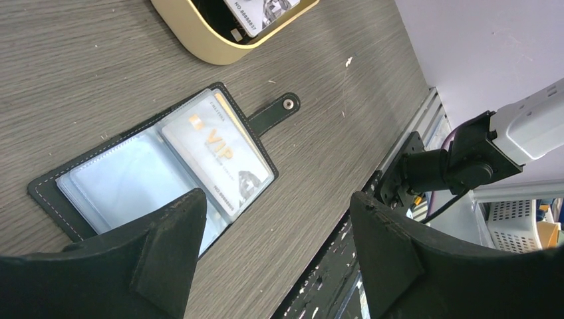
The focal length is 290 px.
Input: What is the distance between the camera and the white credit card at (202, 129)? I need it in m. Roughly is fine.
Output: 0.22 m.
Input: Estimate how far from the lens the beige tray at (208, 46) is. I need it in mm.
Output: It's roughly 220 mm from the lens.
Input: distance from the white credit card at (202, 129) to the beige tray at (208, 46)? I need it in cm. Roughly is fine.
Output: Best guess: 6 cm.
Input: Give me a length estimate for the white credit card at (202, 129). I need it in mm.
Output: I make the white credit card at (202, 129) about 93 mm.
